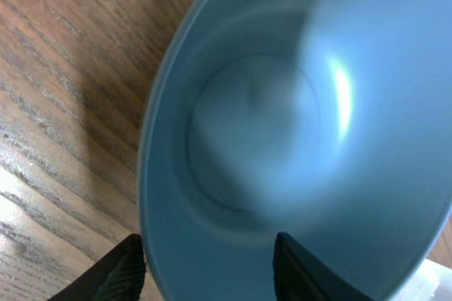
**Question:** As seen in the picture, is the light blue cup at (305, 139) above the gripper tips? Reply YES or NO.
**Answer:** YES

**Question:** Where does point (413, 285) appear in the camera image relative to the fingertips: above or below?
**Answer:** below

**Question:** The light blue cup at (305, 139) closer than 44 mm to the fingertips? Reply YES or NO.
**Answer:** NO

